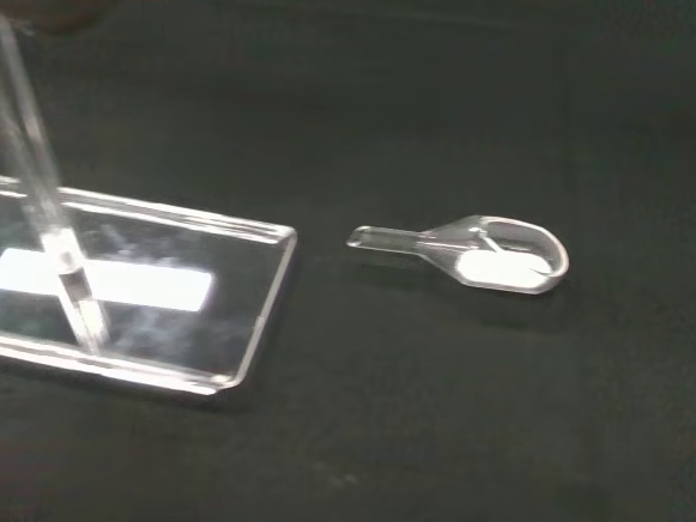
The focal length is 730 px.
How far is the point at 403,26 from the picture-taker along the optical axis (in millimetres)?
524

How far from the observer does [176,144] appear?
0.43 m

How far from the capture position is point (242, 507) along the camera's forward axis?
289 mm

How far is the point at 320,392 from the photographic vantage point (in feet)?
1.06

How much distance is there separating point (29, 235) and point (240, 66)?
7.18 inches

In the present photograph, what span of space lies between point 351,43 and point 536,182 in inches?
6.89

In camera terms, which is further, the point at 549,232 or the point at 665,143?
the point at 665,143

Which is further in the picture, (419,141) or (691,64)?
(691,64)

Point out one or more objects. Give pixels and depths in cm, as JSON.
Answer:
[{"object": "weighing funnel", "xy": [494, 254], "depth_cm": 35.7}]

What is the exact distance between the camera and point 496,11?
1.774ft

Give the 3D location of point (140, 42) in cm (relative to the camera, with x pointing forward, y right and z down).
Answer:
(50.0, -14.0, -14.8)

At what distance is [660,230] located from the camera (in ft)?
1.29

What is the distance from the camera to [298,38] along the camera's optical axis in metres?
0.51

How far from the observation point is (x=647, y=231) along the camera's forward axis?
393mm

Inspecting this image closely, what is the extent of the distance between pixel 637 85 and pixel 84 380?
0.38 metres

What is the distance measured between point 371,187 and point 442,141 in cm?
6.0

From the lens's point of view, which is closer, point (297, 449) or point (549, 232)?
point (297, 449)

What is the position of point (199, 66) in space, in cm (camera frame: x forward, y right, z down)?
(48.4, -9.8, -12.8)
